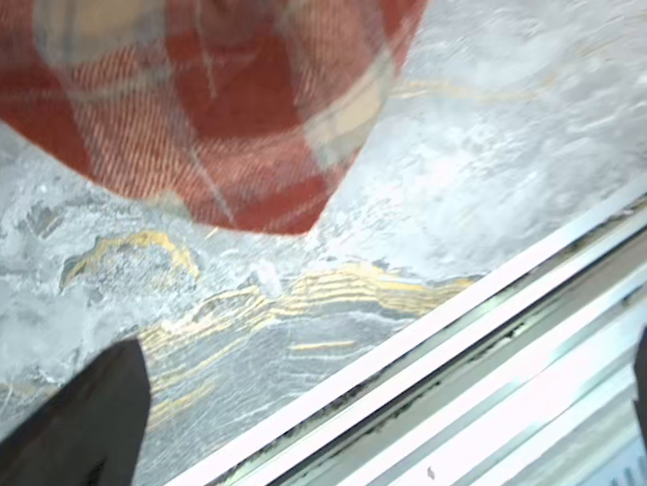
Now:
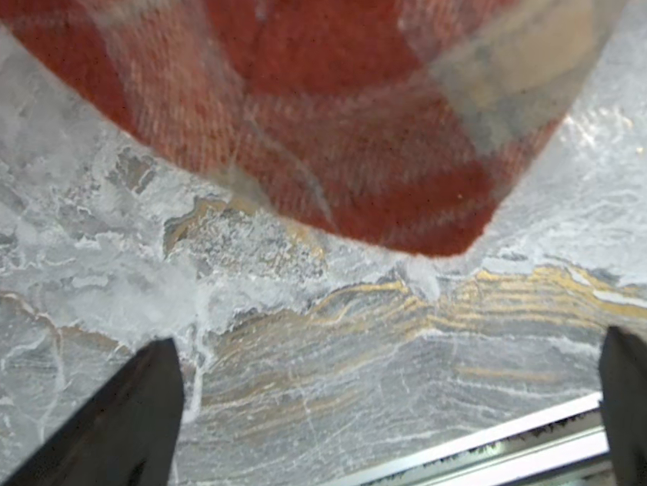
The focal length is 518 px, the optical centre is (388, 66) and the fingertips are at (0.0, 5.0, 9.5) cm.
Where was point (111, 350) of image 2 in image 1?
out of view
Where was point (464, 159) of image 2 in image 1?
[312, 173]
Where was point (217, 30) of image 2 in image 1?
[184, 103]
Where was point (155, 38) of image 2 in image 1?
[126, 108]
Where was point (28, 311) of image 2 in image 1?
out of view
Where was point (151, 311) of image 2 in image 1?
[37, 344]
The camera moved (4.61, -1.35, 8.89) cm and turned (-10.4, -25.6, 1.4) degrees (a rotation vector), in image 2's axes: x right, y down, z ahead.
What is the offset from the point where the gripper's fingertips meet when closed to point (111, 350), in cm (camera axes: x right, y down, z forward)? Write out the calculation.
In image 1: out of view, so can't triangulate
Estimated depth ≈ 17.7 cm
Right of the camera ≈ -9.5 cm
Down from the camera ≈ 9.1 cm
From the fingertips = (right, down, depth) − fingertips = (-9.5, 9.1, 17.7) − (0.0, 5.0, 9.5) = (-9.5, 4.1, 8.2) cm
Is that point where the fingertips would close? no
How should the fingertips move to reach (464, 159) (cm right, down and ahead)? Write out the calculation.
In image 1: (312, 173)
Lens distortion: small
With the camera's turn undone = (312, 173) rotated by (10.4, 25.6, -1.4) degrees = (550, 77)
Disparity in x = 550 − 464 = 86 px
Pixels from centre = 550 − 388 = 162 px
Depth = (focal length × move right − pixels from centre × move ahead) ÷ disparity = (518 × 4.61 − 162 × 8.89) ÷ 86 = (2387.98 − 1440.18) ÷ 86 = 947.8 ÷ 86 = 11.0 cm
Right of the camera = (x − centre x) × depth ÷ focal length = (464 − 388) × 11.0 ÷ 518 = 1.6 cm
Down from the camera = (y − centre y) × depth ÷ focal length = (159 − 66) × 11.0 ÷ 518 = 2.0 cm
From the fingertips = (right, down, depth) − fingertips = (1.6, 2.0, 11.0) − (0.0, 5.0, 9.5) = (1.6, -3.0, 1.5) cm
Is that point where the fingertips would close? no
